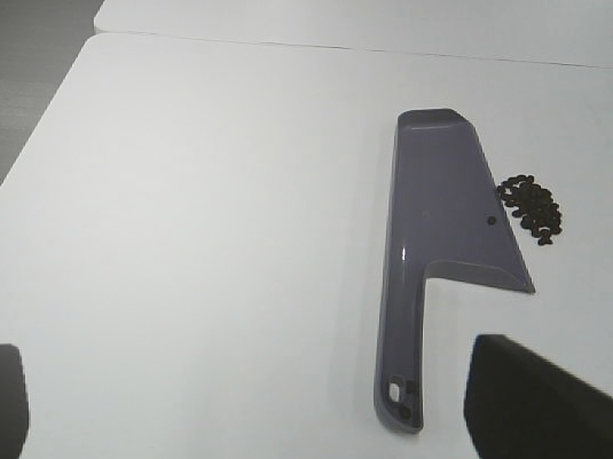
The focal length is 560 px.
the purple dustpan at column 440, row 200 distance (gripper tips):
0.443 m
